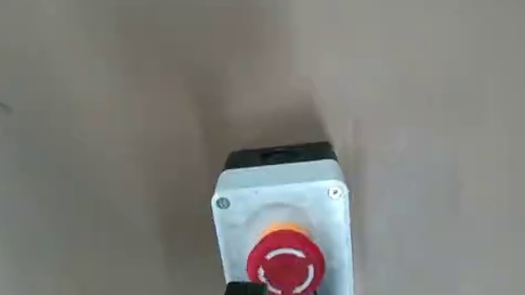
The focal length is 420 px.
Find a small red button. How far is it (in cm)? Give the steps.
Location: (285, 260)
Endpoints: (259, 241), (315, 288)
Span in pixels = sqrt((315 - 259)**2 + (288 - 241)**2) = 73 px
Physical span ~ 3.7 cm
Depth = focal length * physical span / span in pixels = 420 * 3.7 / 73 = 21.3 cm
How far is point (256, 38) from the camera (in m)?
0.25
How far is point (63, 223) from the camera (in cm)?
30.0
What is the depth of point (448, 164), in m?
0.28
